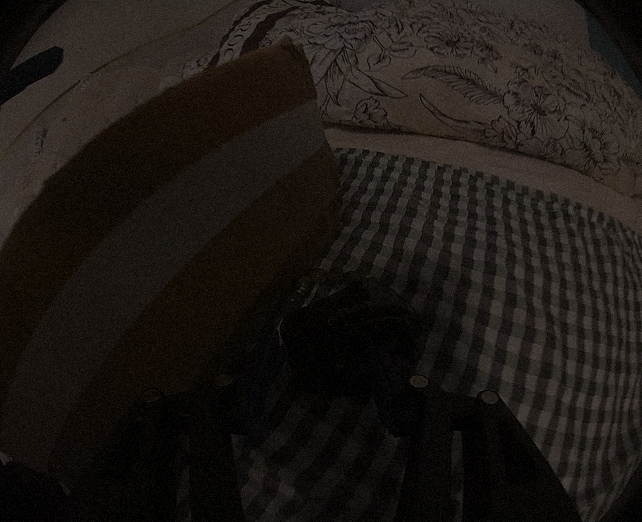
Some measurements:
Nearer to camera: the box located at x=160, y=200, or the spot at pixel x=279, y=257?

The box located at x=160, y=200.

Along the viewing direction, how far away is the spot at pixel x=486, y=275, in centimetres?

About 15.0cm.

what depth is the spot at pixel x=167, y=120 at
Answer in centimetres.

About 6.3cm.

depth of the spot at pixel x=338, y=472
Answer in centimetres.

About 9.9cm.

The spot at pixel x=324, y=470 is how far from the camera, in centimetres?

About 10.0cm.

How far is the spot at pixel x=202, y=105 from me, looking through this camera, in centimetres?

About 7.1cm.

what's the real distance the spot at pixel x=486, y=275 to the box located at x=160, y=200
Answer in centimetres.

About 19.5cm.

